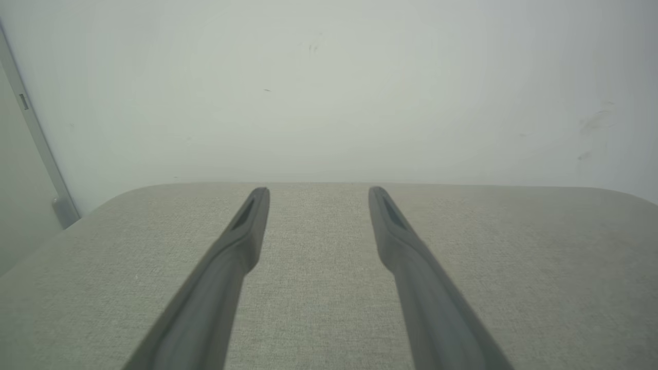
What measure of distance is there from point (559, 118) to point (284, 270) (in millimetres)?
772

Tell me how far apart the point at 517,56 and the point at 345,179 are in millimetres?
499

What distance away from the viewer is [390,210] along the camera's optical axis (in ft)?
0.293

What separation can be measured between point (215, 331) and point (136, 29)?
71.3 cm

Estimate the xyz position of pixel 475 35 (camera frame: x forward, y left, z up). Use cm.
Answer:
(54.4, -32.9, 31.6)

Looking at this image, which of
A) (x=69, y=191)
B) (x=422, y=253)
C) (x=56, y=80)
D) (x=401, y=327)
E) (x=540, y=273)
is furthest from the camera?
(x=69, y=191)

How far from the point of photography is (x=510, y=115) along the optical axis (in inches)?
24.30

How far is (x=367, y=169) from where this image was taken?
670 millimetres

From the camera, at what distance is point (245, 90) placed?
1.931 feet

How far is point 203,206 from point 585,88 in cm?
90.6

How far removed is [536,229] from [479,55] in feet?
1.354

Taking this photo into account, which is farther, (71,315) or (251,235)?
(71,315)

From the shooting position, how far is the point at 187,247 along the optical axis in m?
0.316

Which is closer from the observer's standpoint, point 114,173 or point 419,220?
point 419,220

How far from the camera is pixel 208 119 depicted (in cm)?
61.6

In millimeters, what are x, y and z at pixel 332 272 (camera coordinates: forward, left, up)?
(283, -5, -107)

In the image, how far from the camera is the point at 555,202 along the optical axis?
1.438 feet

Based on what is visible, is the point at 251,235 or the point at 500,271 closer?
the point at 251,235

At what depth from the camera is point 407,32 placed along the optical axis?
1.778 feet

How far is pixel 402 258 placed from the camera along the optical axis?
0.243ft

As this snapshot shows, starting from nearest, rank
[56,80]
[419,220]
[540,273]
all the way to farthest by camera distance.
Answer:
[540,273]
[419,220]
[56,80]

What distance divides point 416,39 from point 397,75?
0.083 metres

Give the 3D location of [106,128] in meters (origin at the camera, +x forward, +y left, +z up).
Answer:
(0.625, 0.568, 0.125)
